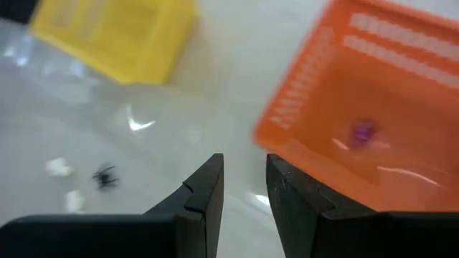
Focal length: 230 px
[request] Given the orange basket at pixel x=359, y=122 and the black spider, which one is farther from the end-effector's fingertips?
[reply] the black spider
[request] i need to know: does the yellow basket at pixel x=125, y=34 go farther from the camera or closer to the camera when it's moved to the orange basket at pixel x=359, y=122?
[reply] closer
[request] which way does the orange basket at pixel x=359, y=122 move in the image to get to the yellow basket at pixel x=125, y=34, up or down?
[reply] up
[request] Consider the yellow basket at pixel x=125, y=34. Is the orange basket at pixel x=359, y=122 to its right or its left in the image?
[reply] right
